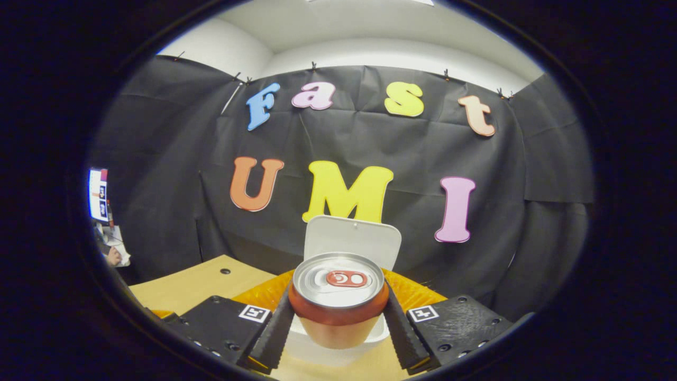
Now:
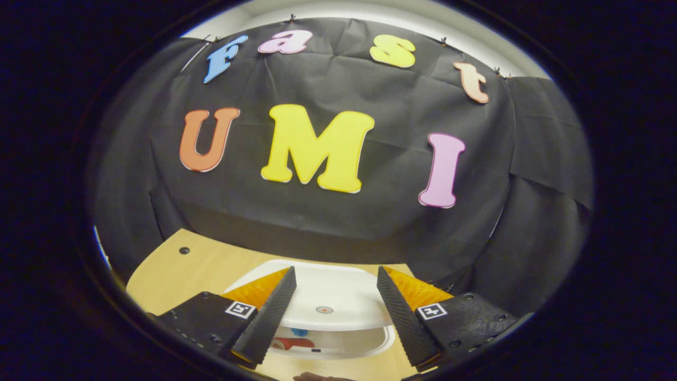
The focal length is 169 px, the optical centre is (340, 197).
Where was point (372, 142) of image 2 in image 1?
[392, 191]
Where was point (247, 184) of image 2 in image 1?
[290, 225]
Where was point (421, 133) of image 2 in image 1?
[435, 178]
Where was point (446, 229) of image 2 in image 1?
[464, 261]
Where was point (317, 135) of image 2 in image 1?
[348, 188]
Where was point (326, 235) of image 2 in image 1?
hidden
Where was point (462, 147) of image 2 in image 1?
[473, 185]
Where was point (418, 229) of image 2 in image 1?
[437, 264]
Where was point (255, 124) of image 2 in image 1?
[297, 176]
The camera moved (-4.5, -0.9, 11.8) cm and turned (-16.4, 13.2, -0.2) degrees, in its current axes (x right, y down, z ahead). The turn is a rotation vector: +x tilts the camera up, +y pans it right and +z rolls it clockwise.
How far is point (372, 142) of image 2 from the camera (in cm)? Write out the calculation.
Same point in image 1: (392, 191)
Lens distortion: too large to triangulate
Estimated depth ≈ 50.6 cm
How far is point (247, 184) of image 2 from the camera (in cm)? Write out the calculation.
Same point in image 1: (290, 225)
Lens distortion: too large to triangulate
Estimated depth ≈ 54.6 cm
